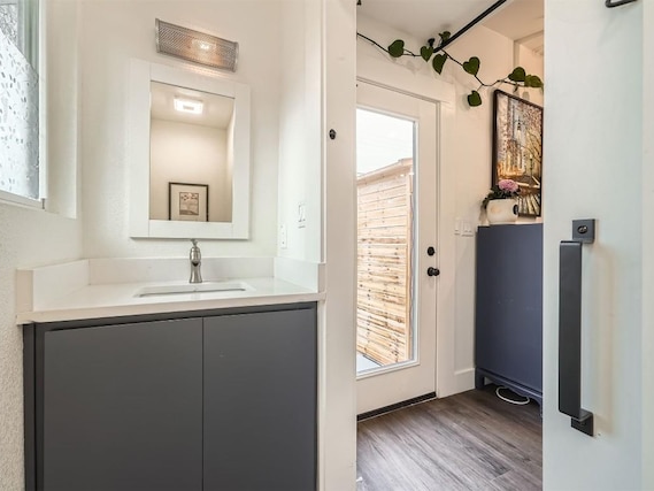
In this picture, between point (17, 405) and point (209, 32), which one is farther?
point (209, 32)

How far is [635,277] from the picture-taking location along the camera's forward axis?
0.44 m

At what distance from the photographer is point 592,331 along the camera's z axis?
491mm

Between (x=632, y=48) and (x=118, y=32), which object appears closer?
(x=632, y=48)

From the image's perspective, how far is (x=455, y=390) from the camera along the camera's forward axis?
84.9 inches

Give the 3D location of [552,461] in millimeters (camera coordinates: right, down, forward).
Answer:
(404, 388, 555)

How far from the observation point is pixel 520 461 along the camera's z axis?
151cm

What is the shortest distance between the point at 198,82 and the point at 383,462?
2.14 m

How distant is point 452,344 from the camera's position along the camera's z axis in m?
2.15

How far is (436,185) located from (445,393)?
143 cm

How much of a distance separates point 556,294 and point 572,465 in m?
0.29

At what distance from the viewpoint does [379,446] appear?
161 cm

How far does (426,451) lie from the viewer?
1582 mm

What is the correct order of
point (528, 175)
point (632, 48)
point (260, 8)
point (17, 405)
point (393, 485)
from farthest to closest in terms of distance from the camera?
point (528, 175), point (260, 8), point (393, 485), point (17, 405), point (632, 48)

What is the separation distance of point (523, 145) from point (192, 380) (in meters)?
2.73

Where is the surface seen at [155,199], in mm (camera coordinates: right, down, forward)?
(-845, -226, 1477)

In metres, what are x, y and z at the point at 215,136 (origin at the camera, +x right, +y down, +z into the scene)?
(-0.59, -0.58, 1.59)

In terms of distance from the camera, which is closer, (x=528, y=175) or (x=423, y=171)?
(x=423, y=171)

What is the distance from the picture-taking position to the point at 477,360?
2230 mm

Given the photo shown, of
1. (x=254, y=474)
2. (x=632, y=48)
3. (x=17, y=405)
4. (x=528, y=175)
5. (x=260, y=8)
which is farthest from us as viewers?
(x=528, y=175)

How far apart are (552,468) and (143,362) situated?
1.06 metres

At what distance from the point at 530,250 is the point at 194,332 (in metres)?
1.95

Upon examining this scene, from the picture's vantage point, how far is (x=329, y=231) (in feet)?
4.03
